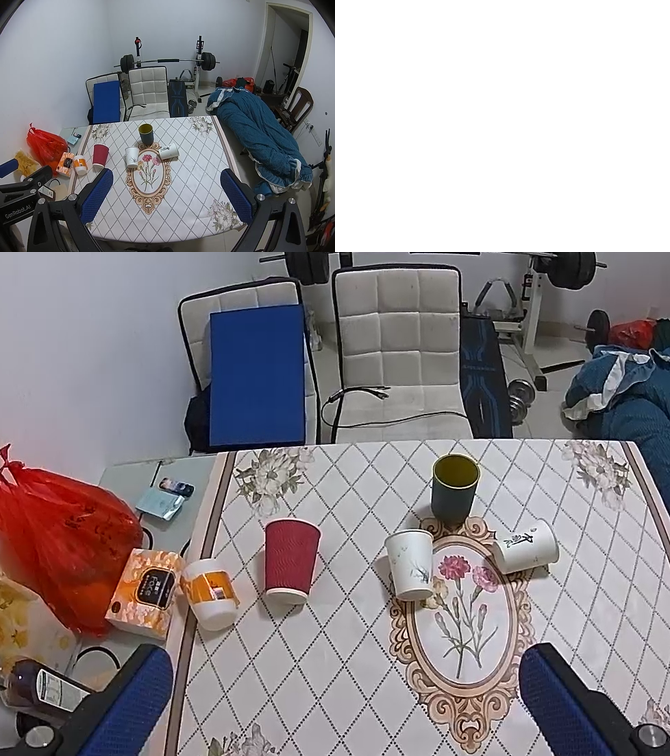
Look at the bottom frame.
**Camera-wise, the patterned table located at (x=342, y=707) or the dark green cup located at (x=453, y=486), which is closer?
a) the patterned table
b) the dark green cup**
a

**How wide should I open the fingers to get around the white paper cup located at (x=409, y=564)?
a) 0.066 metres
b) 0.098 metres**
a

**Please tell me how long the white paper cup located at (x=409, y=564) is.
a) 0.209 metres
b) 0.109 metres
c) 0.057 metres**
b

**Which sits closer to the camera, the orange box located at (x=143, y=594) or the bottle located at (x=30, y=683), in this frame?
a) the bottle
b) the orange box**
a

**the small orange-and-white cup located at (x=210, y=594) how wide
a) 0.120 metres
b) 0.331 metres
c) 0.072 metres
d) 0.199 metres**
c

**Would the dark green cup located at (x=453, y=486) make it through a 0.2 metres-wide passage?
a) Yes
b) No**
a

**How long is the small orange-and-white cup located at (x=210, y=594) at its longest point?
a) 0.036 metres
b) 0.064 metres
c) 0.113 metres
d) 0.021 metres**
c

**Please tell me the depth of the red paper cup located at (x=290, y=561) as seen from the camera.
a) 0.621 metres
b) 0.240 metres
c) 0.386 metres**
a

